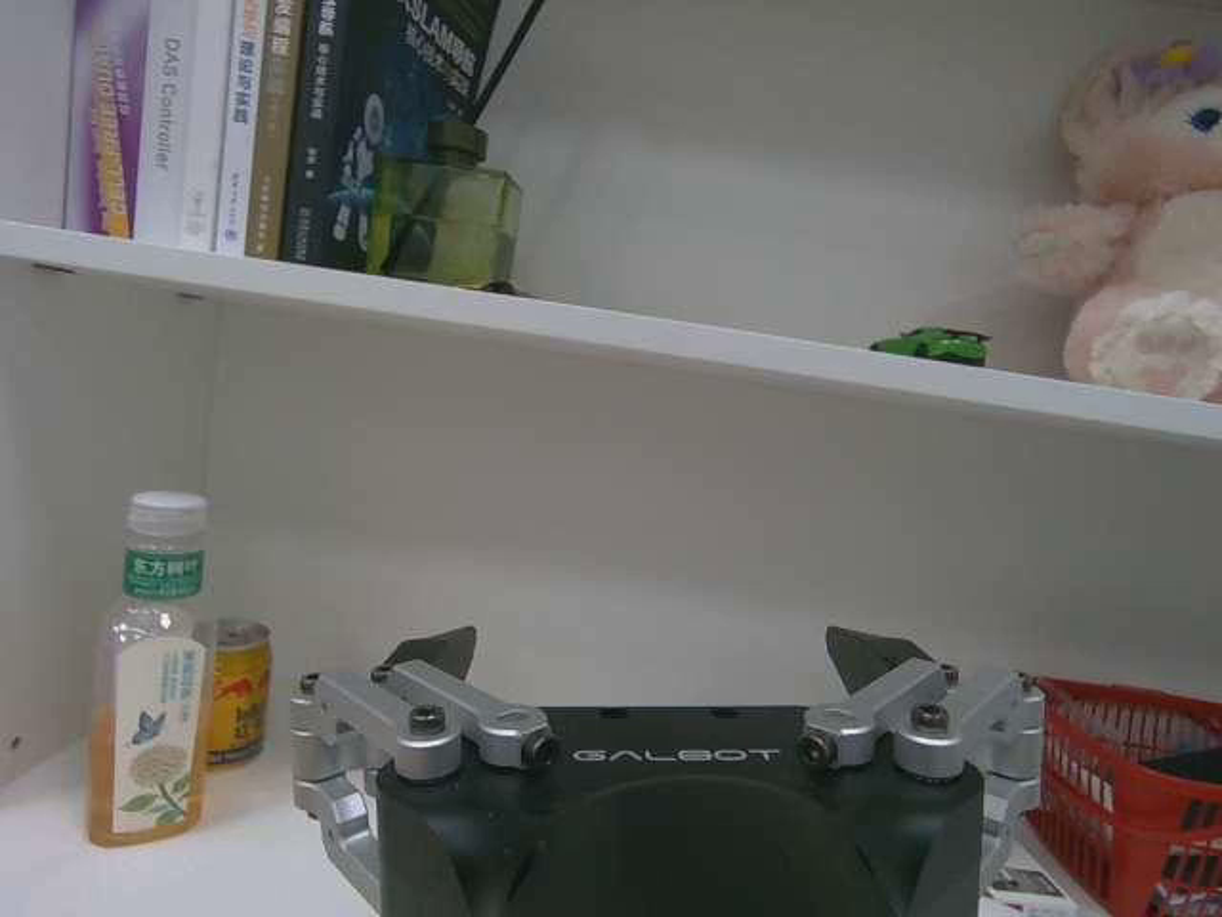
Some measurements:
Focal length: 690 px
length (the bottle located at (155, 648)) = 19.7 cm
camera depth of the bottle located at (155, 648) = 37.3 cm
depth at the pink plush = 44.8 cm
